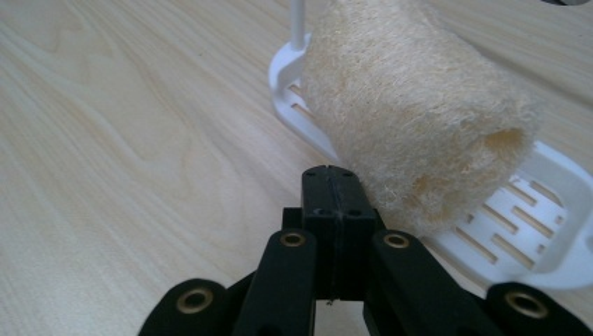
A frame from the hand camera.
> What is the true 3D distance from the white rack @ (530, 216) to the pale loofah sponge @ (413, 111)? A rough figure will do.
That's roughly 0.08 m.
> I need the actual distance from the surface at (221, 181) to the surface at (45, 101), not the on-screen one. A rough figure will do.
Best guess: 0.12 m.
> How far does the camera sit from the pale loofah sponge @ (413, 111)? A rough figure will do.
Estimated at 0.09 m.
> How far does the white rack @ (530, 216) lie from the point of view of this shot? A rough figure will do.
Approximately 0.13 m.
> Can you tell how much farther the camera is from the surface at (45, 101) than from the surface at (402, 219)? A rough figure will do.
It's 0.08 m deeper.
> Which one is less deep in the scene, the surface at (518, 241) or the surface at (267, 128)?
I'd say the surface at (518, 241).
